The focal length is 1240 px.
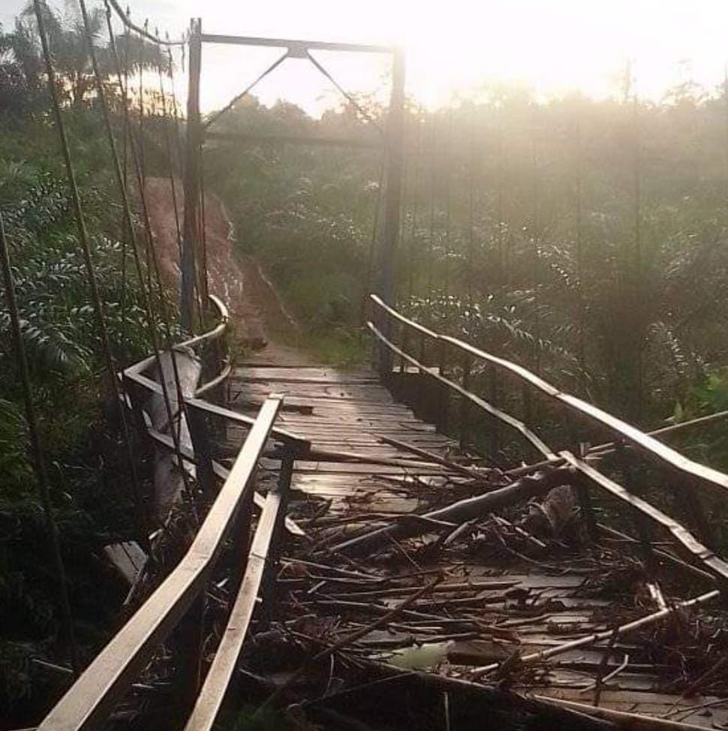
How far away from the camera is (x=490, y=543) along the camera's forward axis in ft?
13.7

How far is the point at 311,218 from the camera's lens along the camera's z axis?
66.1 ft

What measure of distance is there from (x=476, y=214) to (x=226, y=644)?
17.2 m

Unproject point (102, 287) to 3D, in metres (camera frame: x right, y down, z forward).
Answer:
(-1.98, -0.59, 9.42)

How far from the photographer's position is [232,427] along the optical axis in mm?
7668

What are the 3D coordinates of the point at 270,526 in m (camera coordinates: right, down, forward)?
(-0.21, 0.36, 2.79)

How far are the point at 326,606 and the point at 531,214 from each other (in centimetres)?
1408

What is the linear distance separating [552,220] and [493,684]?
560 inches

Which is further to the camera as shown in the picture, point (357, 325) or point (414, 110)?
point (414, 110)

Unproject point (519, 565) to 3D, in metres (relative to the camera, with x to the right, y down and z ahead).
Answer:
(0.50, 0.65, 4.03)

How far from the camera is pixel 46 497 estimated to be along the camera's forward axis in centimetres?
225

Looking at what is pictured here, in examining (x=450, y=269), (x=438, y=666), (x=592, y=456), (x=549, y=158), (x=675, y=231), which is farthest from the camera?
(x=549, y=158)

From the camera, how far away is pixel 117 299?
923 cm

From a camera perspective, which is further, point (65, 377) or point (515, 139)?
point (515, 139)

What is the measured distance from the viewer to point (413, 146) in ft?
64.1

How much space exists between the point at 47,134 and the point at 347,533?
19.0 meters

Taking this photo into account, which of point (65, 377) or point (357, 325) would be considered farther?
point (357, 325)

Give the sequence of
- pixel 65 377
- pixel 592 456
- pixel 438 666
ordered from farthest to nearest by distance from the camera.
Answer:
1. pixel 65 377
2. pixel 592 456
3. pixel 438 666

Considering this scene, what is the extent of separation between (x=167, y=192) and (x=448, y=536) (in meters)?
20.9

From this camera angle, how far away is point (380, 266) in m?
10.9

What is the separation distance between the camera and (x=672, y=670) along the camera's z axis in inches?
115

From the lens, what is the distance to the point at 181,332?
9.01 metres

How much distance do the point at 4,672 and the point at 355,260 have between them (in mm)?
14583
